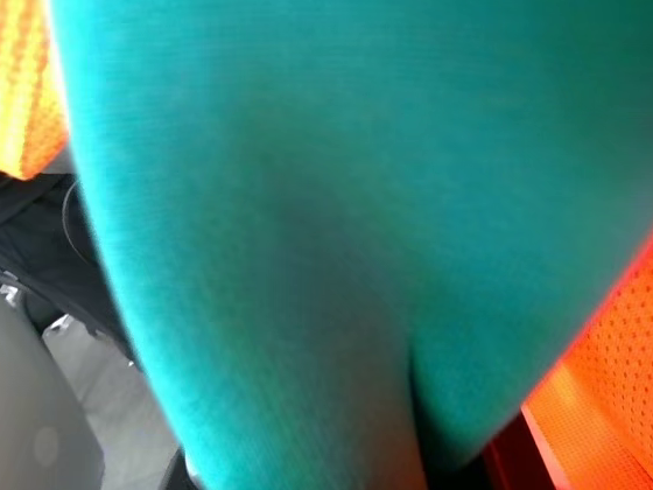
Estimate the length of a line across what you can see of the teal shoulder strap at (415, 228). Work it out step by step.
Physical span ≈ 6.8 cm
Edge pixels: (91, 228), (650, 228)
Span in pixels = 650 − 91 = 559 px
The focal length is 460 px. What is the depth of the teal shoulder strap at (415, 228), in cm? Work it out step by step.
Depth = focal length × physical span / span in pixels = 460 × 6.8 / 559 = 5.6 cm
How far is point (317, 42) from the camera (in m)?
0.05
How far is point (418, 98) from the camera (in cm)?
5.2
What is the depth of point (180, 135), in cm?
4.9
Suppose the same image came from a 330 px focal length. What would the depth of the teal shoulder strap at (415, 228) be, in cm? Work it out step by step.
Depth = focal length × physical span / span in pixels = 330 × 6.8 / 559 = 4.0 cm
